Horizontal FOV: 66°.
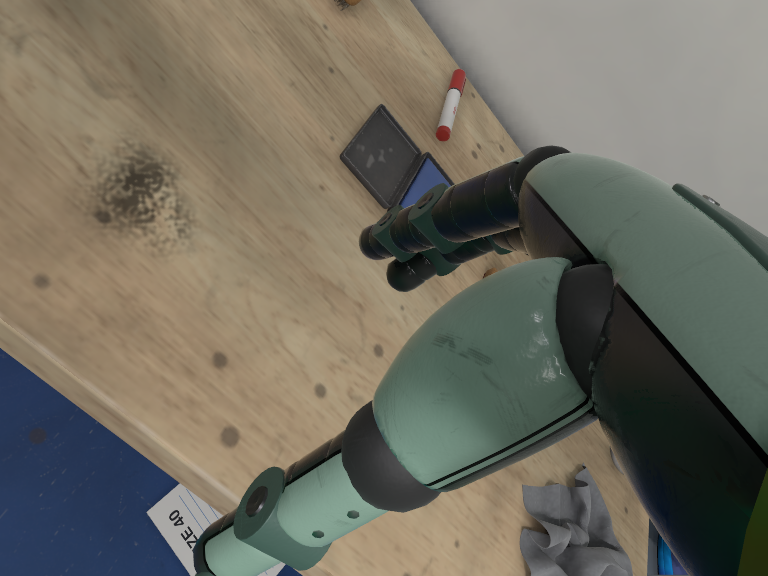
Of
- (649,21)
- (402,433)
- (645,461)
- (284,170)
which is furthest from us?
(649,21)

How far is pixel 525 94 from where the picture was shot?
82.4cm

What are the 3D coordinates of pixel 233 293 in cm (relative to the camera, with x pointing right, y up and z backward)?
(-11.1, -0.4, -43.6)

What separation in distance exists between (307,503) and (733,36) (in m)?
0.801

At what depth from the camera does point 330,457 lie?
0.099 m

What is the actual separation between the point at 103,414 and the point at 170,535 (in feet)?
0.608

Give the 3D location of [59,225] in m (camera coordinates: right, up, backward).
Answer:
(-0.200, 0.038, -0.363)

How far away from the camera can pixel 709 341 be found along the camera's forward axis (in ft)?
0.197

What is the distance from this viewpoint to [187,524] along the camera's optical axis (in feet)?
1.668

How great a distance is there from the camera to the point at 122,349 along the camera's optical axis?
0.366 m

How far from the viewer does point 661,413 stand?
0.199ft

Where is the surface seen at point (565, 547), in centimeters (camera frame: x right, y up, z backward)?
(18.2, -26.0, -59.1)

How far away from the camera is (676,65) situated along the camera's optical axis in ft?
2.408

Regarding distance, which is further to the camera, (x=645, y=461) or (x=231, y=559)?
(x=231, y=559)

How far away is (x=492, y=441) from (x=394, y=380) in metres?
0.017

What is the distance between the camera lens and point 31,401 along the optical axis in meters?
0.458

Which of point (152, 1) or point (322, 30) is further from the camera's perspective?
point (322, 30)

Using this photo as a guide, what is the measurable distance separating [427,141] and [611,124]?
0.956ft

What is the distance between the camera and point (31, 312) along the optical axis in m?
0.336

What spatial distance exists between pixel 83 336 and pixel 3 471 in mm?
165

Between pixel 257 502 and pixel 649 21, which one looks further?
pixel 649 21

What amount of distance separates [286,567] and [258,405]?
0.760 feet

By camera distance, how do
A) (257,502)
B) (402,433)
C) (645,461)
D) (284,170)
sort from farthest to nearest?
1. (284,170)
2. (257,502)
3. (402,433)
4. (645,461)
